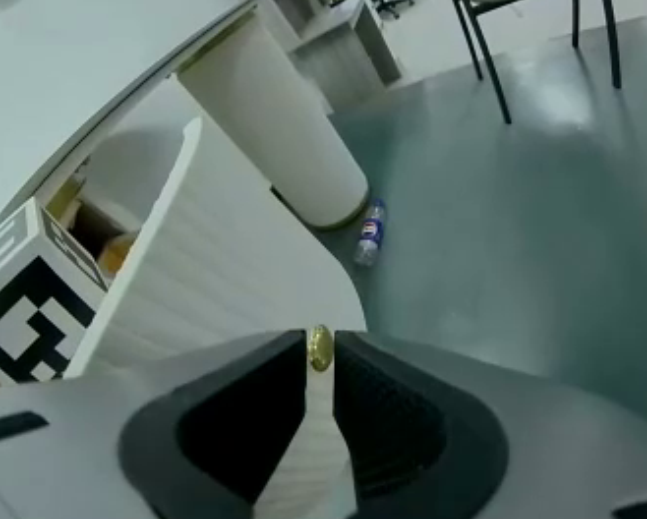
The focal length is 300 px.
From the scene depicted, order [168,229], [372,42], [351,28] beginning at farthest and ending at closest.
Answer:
[372,42]
[351,28]
[168,229]

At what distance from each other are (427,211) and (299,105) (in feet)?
1.671

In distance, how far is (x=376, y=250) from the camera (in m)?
0.924

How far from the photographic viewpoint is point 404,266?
2.824ft

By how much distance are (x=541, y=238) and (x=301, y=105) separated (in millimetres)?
745

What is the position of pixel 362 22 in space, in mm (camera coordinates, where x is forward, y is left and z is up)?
(1529, -264, 1508)

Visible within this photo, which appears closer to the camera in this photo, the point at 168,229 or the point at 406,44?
the point at 168,229

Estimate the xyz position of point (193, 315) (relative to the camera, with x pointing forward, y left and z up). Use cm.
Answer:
(13.3, 5.8, -2.7)

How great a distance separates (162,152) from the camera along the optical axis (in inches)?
35.37

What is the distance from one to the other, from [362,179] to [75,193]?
884mm

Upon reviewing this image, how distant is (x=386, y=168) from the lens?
1.102 metres

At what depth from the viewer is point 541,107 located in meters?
0.819

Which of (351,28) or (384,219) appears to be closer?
(384,219)

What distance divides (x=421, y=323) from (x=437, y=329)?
0.144ft

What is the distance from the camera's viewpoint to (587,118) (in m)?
0.702

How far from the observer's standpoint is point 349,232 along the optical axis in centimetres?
103.7

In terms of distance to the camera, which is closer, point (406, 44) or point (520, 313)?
point (520, 313)

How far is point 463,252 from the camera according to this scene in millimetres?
783

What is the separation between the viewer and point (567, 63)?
0.819 meters

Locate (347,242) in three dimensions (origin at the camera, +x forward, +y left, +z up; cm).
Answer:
(102.1, -8.0, 5.5)

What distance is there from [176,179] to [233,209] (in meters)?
0.044

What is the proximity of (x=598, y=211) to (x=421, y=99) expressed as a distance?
904 millimetres

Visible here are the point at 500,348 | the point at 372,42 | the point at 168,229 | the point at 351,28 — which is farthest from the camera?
the point at 372,42
